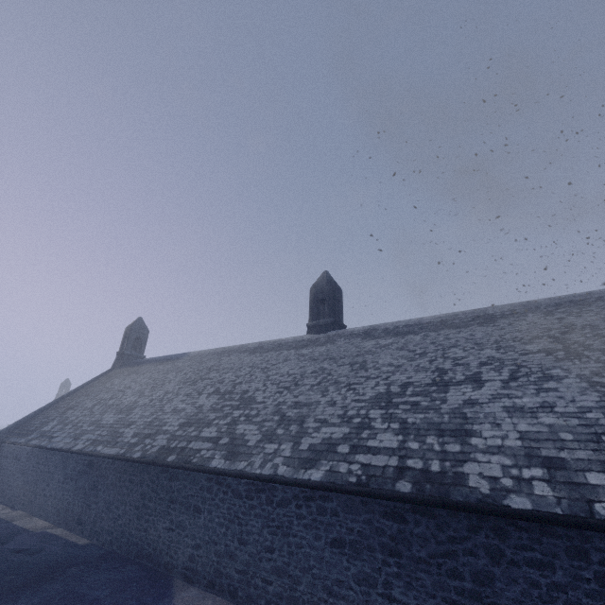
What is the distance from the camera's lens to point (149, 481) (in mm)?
10688

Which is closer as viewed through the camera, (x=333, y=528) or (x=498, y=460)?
(x=498, y=460)

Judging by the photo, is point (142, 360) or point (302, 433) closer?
point (302, 433)

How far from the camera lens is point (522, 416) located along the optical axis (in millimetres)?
7066

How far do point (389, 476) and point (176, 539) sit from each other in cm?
710

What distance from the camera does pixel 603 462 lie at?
554 centimetres

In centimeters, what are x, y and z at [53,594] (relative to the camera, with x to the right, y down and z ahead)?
(-631, 739, 767)

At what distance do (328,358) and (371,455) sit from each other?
6.54 m

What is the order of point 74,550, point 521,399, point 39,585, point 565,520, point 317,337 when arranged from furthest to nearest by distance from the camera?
point 317,337 → point 74,550 → point 39,585 → point 521,399 → point 565,520

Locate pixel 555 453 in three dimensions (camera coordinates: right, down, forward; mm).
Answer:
(5019, 2993, 6004)

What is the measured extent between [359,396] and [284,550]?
15.3 ft

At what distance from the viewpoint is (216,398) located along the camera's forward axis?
13.7 meters

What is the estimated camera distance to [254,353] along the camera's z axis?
1798cm

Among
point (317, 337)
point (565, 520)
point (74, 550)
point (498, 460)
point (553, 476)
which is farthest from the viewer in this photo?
point (317, 337)

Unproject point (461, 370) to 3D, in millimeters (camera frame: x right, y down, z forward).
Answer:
(5039, 2138, 9570)

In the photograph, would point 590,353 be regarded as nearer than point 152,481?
Yes

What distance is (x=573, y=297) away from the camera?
11211 mm

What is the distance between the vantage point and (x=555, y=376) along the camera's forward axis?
788 cm

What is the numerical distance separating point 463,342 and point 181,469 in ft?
35.1

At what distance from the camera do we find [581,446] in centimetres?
595

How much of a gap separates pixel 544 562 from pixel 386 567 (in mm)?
2792

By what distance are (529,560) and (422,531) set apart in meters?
1.75

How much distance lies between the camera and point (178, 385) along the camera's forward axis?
55.4ft
